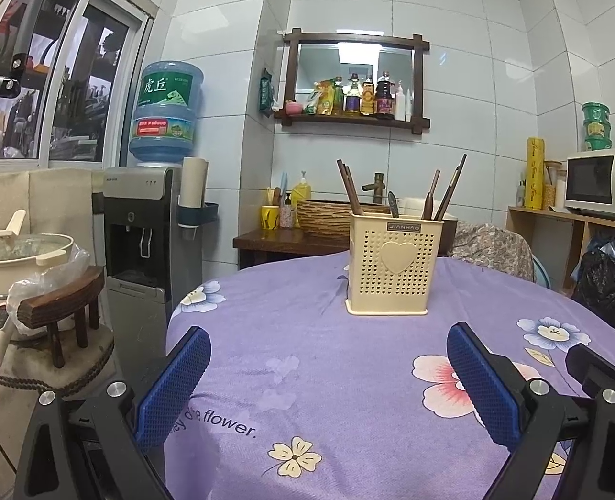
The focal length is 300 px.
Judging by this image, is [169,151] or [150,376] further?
[169,151]

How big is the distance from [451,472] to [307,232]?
3.359 ft

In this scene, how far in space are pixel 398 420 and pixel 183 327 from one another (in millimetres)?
295

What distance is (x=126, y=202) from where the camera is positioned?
0.882m

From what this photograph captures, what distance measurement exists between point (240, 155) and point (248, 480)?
3.557 ft

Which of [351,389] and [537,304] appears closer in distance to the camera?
[351,389]

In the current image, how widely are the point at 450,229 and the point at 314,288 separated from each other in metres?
0.636

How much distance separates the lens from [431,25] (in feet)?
3.845

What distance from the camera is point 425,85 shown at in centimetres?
126.2

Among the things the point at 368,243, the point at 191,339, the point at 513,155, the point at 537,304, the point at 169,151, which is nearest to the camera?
the point at 191,339

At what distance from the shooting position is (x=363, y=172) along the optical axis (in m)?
1.405

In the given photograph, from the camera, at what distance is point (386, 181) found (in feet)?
4.574

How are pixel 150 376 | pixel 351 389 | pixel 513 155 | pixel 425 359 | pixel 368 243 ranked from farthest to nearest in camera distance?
pixel 513 155 → pixel 368 243 → pixel 425 359 → pixel 351 389 → pixel 150 376

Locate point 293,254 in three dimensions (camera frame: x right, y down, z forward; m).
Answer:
(-0.051, 0.016, 1.094)

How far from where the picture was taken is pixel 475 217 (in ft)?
4.426

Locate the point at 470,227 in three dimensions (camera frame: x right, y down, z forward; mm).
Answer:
(647, -89, 1039)

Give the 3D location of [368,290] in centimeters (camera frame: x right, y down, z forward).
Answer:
(9.3, 6.2, 44.1)

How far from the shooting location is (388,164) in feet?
4.519

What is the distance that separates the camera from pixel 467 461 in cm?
15.8

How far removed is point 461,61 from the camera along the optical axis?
119.3cm

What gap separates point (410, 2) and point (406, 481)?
6.360ft

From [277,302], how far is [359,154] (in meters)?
1.111
